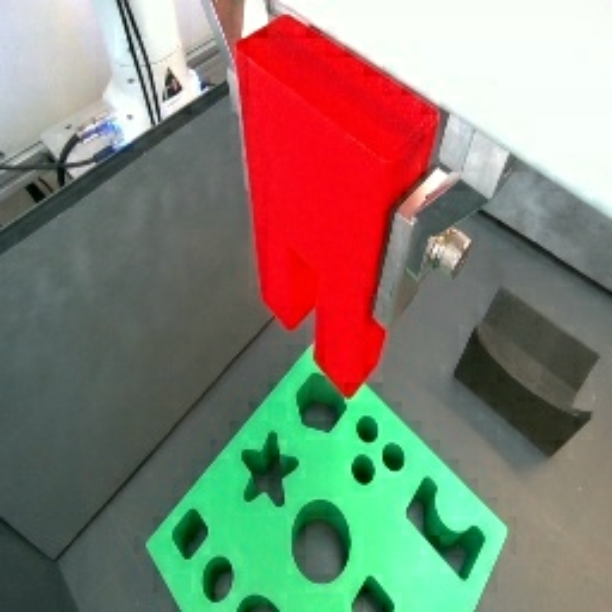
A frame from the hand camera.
Given the spot at pixel [539, 245] and the spot at pixel [280, 175], the farther one from the lens is the spot at pixel [539, 245].
Given the spot at pixel [594, 572] and the spot at pixel [424, 125], the farther one from the lens is the spot at pixel [594, 572].
Judging by eye, the spot at pixel [137, 295] is 41 cm from the camera.
Looking through the camera, the spot at pixel [84, 560] is about 37 cm away.
The z-distance from the camera to the spot at pixel [175, 311] is 43 cm.
